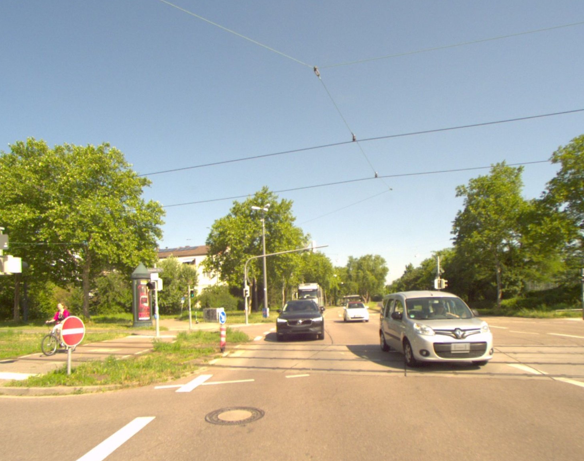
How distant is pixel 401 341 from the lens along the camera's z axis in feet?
27.8

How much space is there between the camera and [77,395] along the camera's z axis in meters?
6.09

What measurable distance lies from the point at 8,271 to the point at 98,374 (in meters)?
3.35

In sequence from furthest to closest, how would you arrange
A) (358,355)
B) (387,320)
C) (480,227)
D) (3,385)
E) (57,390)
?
(480,227) → (358,355) → (387,320) → (3,385) → (57,390)

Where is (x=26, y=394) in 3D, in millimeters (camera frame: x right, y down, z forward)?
(-4811, 2939, 6102)

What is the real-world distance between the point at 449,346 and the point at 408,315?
10.4ft

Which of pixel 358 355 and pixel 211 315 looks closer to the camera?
pixel 358 355

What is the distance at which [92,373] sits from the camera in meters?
8.12

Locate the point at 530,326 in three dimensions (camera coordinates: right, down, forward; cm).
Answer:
(1191, 481, 1753)

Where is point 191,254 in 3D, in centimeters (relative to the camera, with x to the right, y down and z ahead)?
(-2195, 566, 7933)

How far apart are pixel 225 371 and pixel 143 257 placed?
26.5 m

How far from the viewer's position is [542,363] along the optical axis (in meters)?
8.17

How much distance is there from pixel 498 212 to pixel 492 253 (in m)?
6.64

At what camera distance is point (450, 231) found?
35834 mm

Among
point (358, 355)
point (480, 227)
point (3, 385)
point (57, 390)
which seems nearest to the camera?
point (57, 390)

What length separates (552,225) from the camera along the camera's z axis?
89.4ft

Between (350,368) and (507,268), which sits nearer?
(350,368)

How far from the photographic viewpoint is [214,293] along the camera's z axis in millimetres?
65624

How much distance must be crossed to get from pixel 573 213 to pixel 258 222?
27.0 metres

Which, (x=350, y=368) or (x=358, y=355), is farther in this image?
(x=358, y=355)

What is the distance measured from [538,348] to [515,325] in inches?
363

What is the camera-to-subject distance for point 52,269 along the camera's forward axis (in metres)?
37.7

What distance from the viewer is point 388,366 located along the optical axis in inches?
328
